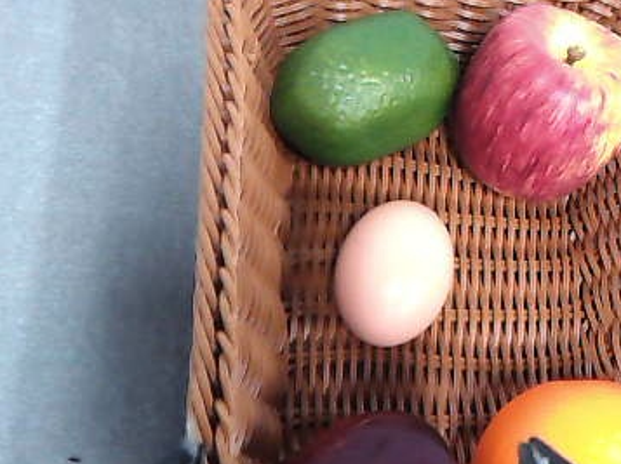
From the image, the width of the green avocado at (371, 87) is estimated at 73 mm.
